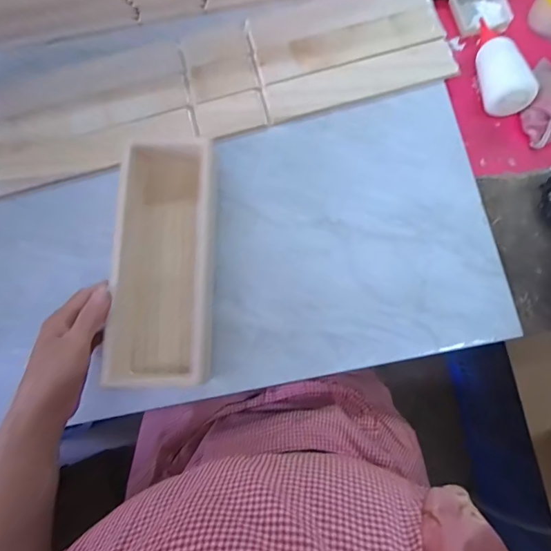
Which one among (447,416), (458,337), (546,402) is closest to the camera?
(458,337)

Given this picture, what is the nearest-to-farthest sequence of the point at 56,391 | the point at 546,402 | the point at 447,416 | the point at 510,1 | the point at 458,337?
the point at 56,391, the point at 458,337, the point at 510,1, the point at 546,402, the point at 447,416

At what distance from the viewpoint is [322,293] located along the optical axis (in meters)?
0.496

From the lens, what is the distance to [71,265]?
54.8cm

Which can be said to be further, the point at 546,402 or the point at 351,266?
the point at 546,402

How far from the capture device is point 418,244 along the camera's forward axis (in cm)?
48.4

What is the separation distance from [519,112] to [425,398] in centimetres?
79.2

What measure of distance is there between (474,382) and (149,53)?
101.0cm

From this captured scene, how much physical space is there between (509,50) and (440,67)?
0.091 metres

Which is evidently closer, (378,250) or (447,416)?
(378,250)

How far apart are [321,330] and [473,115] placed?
36.5 cm

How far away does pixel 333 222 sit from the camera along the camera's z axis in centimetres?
50.6

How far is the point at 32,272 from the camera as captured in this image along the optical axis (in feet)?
1.769

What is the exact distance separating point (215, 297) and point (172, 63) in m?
0.356

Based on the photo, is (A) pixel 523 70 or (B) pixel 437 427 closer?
(A) pixel 523 70

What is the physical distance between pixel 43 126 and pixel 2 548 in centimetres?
49.7

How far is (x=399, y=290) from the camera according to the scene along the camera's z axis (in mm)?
481

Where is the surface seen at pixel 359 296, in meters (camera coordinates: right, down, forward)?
(0.107, 0.026, 0.490)

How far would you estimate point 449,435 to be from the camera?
3.422ft

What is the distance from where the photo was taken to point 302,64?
1.812 feet

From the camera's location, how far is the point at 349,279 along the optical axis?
49.6 cm

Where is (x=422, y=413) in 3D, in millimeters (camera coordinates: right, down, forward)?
(405, 377, 1063)

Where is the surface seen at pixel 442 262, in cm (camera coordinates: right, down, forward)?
(21.1, -1.7, 47.6)
